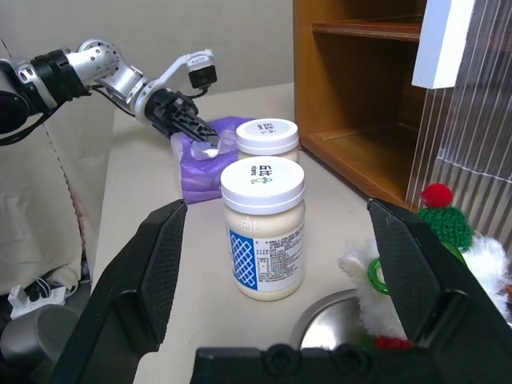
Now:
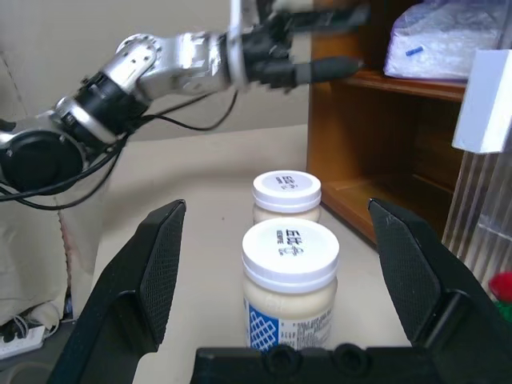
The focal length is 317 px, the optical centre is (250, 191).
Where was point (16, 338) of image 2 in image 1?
[40, 297]
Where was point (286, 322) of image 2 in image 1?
[259, 240]
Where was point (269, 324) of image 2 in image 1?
[246, 243]
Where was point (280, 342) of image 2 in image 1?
[256, 258]
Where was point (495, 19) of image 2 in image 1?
out of view
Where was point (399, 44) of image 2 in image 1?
out of view
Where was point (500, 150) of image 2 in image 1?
[454, 85]
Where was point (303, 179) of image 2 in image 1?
[282, 125]
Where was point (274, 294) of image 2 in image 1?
[247, 216]
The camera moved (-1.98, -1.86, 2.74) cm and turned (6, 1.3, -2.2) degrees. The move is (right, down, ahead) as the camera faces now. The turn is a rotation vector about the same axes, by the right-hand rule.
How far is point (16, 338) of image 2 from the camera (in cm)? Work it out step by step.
Match in image 1: (40, 297)
Lens distortion: small
With the camera's turn undone = (40, 297) rotated by (-6, -1.3, 2.2) degrees = (16, 329)
Disparity in y = 329 − 338 = -9 px, too small to triangulate
Estimated depth ≈ 107.6 cm
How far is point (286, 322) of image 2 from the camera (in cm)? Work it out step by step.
Match in image 1: (259, 240)
Lens distortion: small
With the camera's turn undone = (259, 240) rotated by (-6, -1.3, 2.2) degrees = (249, 275)
Disparity in y = 275 − 322 = -47 px
Pixels from centre = 275 − 191 = 84 px
Depth = (focal length × move down − pixels from centre × move ahead) / disparity = (317 × (-1.86) − 84 × 2.74) / (-47) = (-589.62 − 230.16) / (-47) = -819.78 / (-47) = 17.4 cm
